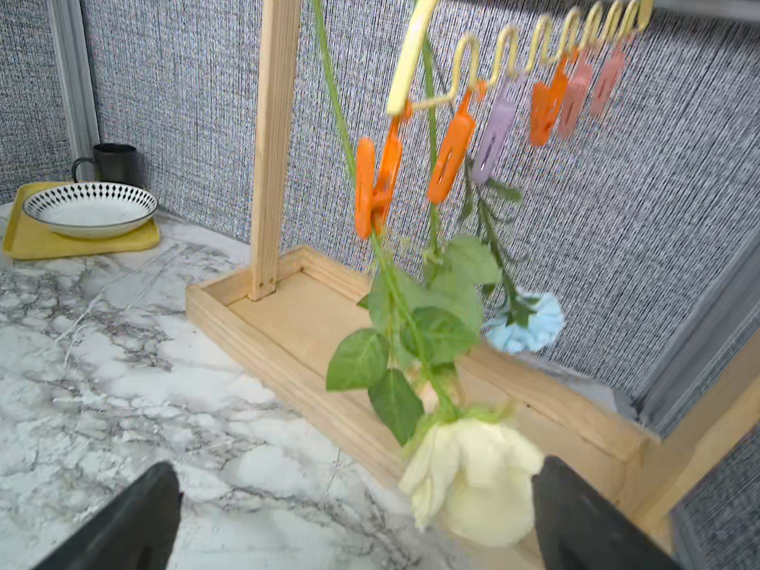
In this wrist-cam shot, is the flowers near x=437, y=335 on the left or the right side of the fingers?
Right, no doubt.
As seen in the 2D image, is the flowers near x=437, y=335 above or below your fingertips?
In the 2D image, the flowers near x=437, y=335 is above the fingertips.
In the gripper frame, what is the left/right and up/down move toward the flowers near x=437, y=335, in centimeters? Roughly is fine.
You'd move 5 centimeters right and 5 centimeters down.
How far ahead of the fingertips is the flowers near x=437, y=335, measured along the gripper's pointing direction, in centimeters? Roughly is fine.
14 centimeters forward.
